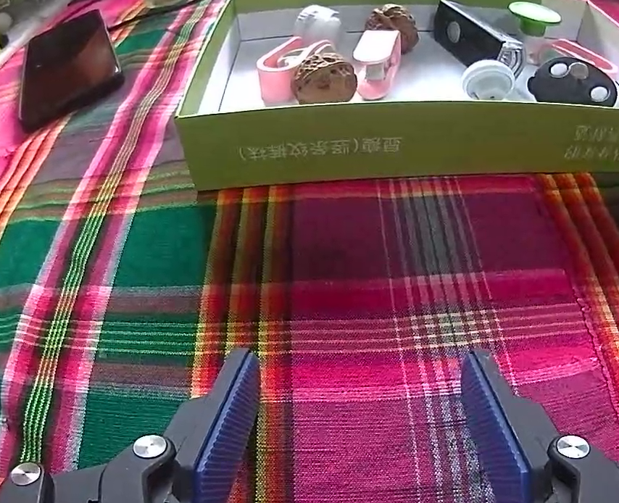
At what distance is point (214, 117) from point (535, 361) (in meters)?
0.133

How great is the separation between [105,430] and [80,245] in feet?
0.267

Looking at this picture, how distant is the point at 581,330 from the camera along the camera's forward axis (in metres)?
0.124

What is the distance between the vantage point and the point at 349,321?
137 millimetres

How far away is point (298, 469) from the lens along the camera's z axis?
10.9 cm

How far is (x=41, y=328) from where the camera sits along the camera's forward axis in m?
0.145

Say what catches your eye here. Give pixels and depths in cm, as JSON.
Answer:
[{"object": "black phone", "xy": [71, 69], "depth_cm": 25.7}]

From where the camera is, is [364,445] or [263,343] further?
[263,343]

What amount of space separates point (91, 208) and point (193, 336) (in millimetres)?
87

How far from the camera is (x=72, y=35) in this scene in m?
0.297

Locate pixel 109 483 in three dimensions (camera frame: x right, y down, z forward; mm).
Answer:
(-37, 41, 66)

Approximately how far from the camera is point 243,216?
0.168m

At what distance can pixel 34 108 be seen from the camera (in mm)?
233

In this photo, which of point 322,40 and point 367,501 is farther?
point 322,40

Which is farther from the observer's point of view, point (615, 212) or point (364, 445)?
point (615, 212)

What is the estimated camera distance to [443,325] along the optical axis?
0.132 metres

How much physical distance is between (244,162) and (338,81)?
0.200 feet

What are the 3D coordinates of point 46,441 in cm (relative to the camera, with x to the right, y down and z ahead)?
(-8.7, 6.1, 11.7)
